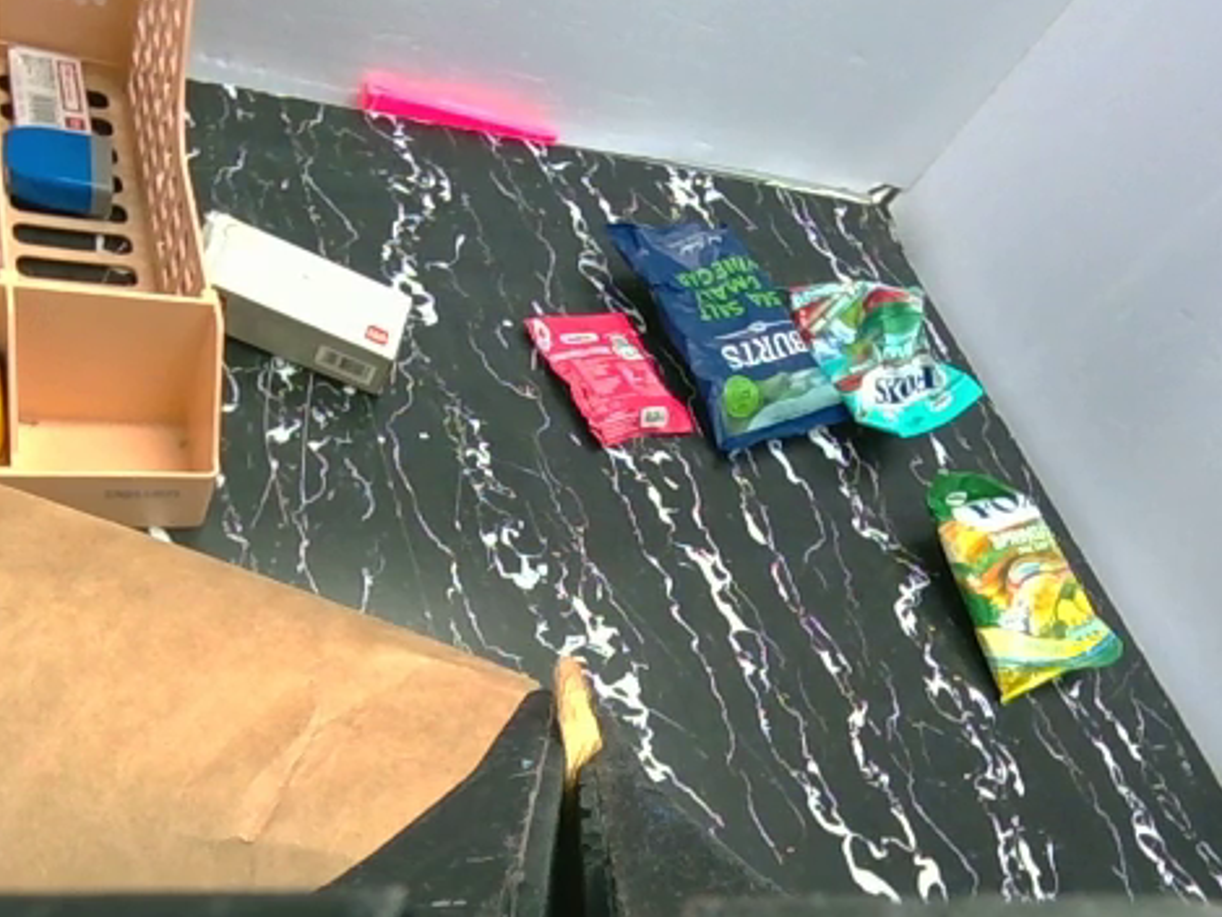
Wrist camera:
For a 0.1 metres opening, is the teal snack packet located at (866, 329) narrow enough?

Yes

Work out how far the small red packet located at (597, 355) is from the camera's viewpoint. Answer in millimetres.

679 millimetres

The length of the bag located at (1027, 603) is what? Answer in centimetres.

14.9 centimetres

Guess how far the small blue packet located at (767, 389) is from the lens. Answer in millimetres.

714 millimetres

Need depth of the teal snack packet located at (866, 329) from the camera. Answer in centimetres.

78.4 centimetres

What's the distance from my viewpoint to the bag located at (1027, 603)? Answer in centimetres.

71.0 centimetres

